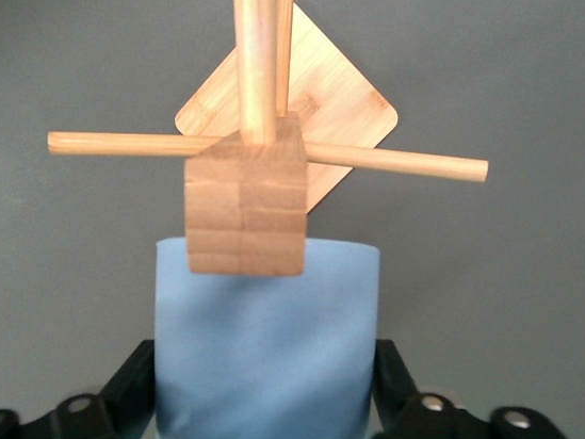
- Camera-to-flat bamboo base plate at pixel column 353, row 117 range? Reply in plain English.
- Relative to the camera, the flat bamboo base plate at pixel column 353, row 117 sits at a depth of 406 mm.
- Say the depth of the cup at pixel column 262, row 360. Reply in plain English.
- The camera is separated from the cup at pixel column 262, row 360 by 119 mm.
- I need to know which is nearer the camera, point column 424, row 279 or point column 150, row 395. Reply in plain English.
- Of the two, point column 424, row 279 and point column 150, row 395, the one nearest the camera is point column 150, row 395.
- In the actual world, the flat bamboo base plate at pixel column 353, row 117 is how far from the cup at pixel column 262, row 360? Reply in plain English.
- Measured point to point, the flat bamboo base plate at pixel column 353, row 117 and the cup at pixel column 262, row 360 are 327 mm apart.
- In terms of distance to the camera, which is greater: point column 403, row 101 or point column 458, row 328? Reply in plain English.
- Comparing point column 458, row 328 and point column 403, row 101, the more distant object is point column 458, row 328.
